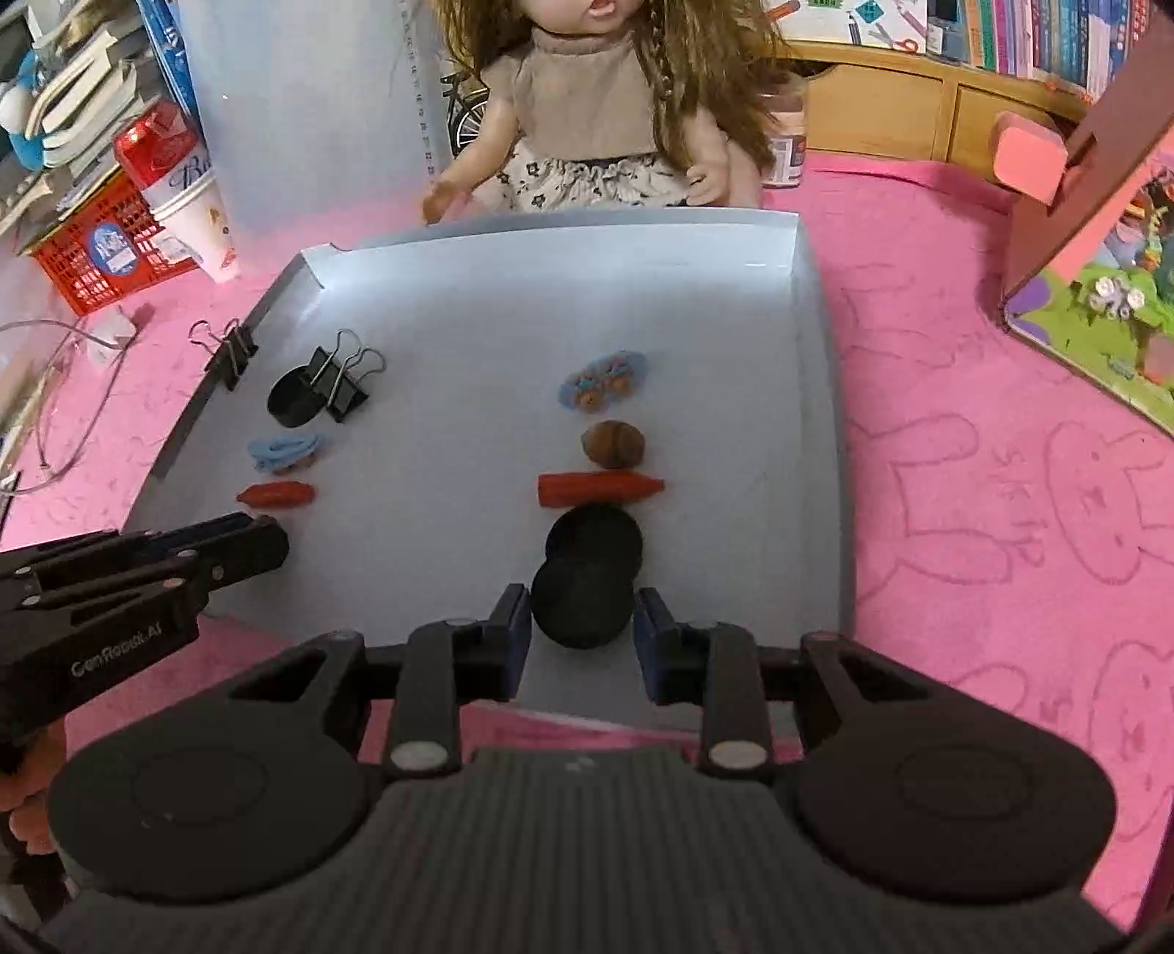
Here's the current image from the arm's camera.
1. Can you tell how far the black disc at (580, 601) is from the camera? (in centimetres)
About 15.1 centimetres.
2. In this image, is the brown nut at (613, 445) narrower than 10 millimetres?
No.
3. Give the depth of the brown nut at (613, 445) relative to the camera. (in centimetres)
About 19.8 centimetres.
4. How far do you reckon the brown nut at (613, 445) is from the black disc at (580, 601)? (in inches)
About 2.6 inches.
